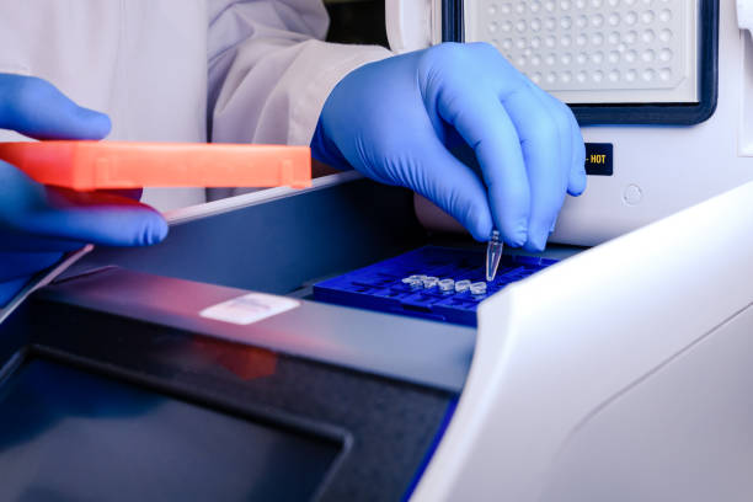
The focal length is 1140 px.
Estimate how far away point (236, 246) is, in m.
0.510
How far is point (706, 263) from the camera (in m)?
0.407
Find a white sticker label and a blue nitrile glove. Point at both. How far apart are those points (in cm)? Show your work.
White sticker label: at (249, 308), depth ≈ 39.9 cm
Blue nitrile glove: at (452, 112), depth ≈ 51.3 cm
Gap in the image plane ≈ 11.4 cm
Depth gap = 51.3 − 39.9 = 11.4 cm
Distance = √(gap in the image plane² + depth gap²) = √(11.4² + 11.4²) = 16.1 cm
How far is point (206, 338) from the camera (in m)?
0.385
